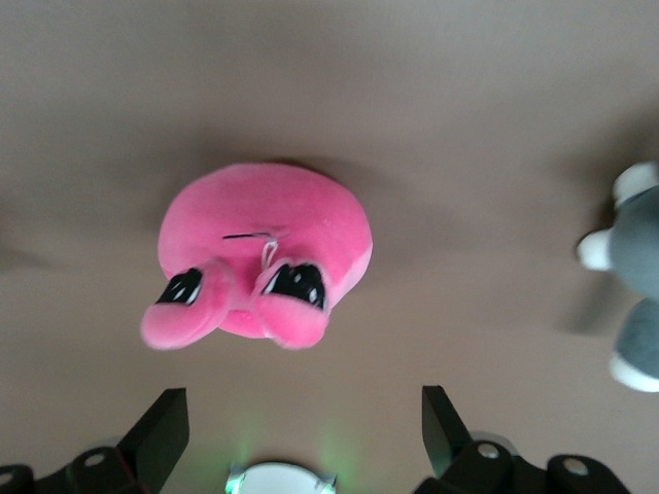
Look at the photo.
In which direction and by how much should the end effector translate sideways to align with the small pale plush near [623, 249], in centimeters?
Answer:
right 27.7
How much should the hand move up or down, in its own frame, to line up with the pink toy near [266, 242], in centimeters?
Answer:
up 5.1
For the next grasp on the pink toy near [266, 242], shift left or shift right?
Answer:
left
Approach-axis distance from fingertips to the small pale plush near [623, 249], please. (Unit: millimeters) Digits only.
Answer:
197
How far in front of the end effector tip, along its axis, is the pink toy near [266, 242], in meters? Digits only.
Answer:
0.121
